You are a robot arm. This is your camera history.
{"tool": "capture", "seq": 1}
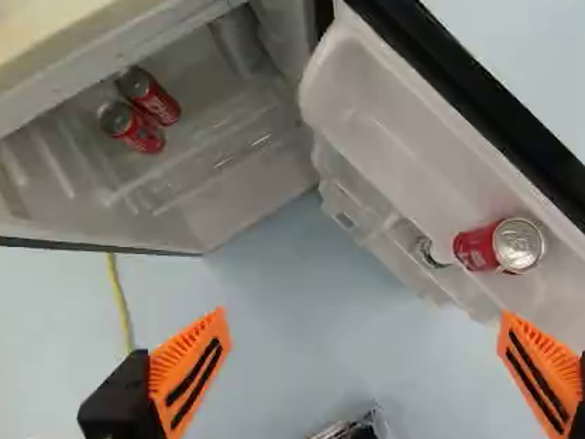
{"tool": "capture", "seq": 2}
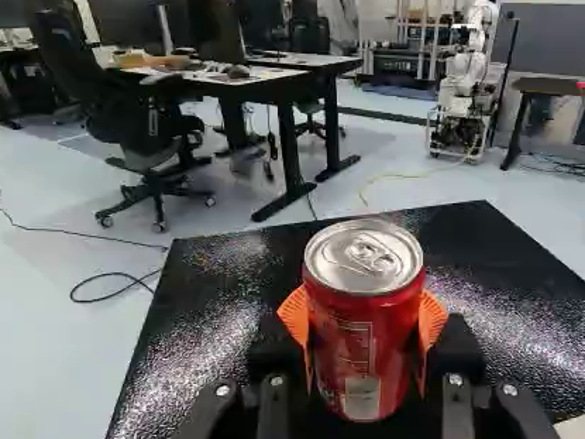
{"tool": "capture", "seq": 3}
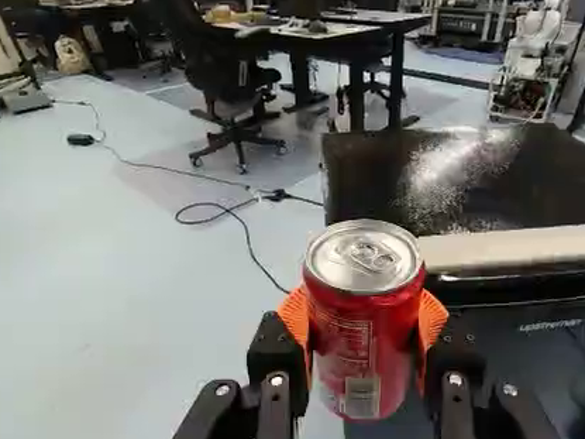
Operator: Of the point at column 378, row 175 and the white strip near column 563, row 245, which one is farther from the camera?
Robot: Of the white strip near column 563, row 245 and the point at column 378, row 175, the one sitting further away is the point at column 378, row 175.
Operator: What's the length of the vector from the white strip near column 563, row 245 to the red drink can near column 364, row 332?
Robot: Going straight from the white strip near column 563, row 245 to the red drink can near column 364, row 332 covers 0.313 m.
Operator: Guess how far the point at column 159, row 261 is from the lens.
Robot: The point at column 159, row 261 is at a depth of 1.669 m.
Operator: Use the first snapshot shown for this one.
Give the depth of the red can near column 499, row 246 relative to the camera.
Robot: The distance between the lens and the red can near column 499, row 246 is 0.280 m.
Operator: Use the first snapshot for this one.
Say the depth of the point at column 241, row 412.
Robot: The camera is separated from the point at column 241, row 412 by 0.982 m.
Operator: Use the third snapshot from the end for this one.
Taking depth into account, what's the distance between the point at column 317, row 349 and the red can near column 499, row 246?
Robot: The straight-line distance between the point at column 317, row 349 and the red can near column 499, row 246 is 0.799 m.
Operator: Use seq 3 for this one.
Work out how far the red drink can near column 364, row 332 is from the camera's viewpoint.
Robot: Relative to the camera, the red drink can near column 364, row 332 sits at a depth of 0.150 m.
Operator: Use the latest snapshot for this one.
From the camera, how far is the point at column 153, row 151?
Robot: The range from the camera to the point at column 153, row 151 is 2.756 m.
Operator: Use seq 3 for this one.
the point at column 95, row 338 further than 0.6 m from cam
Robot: Yes.
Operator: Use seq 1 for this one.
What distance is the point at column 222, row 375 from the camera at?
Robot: The depth of the point at column 222, row 375 is 1.002 m.
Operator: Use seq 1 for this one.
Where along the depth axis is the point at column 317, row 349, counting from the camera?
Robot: The depth at the point at column 317, row 349 is 0.983 m.
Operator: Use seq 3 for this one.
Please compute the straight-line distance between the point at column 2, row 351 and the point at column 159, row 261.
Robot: The straight-line distance between the point at column 2, row 351 and the point at column 159, row 261 is 0.590 m.
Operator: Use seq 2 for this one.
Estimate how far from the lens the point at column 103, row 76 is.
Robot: The distance from the camera to the point at column 103, row 76 is 1.776 m.
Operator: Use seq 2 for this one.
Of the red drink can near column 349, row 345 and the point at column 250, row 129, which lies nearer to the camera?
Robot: Looking at the red drink can near column 349, row 345 and the point at column 250, row 129, the camera sits closer to the red drink can near column 349, row 345.
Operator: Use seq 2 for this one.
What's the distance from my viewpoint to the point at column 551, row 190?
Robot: The camera sees the point at column 551, row 190 at a depth of 2.177 m.
